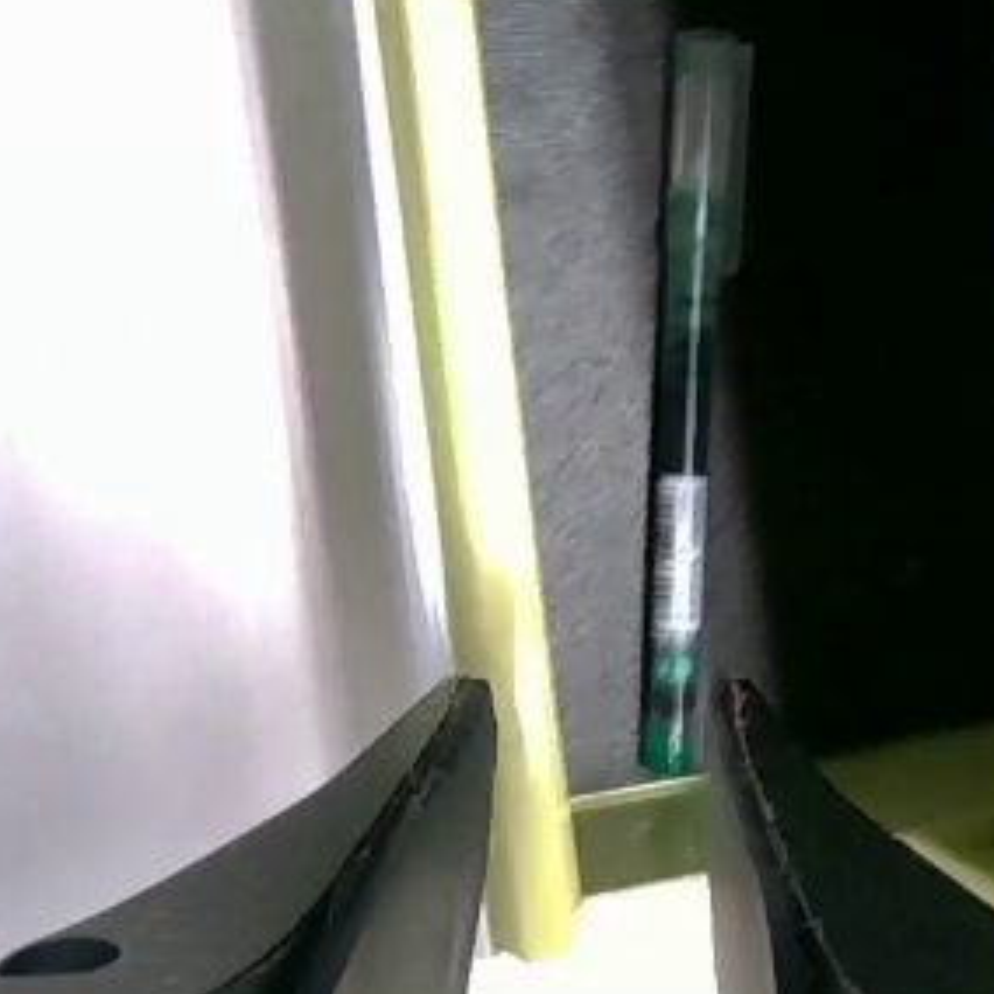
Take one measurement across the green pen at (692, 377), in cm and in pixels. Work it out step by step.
Real size ≈ 14.1 cm
Edges: (668, 775), (713, 31)
Apparent size = √((713 − 668)² + (775 − 31)²) = 745 px
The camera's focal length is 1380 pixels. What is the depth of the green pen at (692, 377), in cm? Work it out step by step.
Distance from the camera = focal length × real size ÷ apparent size = 1380 × 14.1 ÷ 745 = 26.1 cm
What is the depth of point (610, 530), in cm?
26.9
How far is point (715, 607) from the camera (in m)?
0.269
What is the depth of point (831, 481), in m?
0.276
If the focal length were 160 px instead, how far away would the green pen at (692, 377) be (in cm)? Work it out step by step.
Distance from the camera = focal length × real size ÷ apparent size = 160 × 14.1 ÷ 745 = 3.0 cm
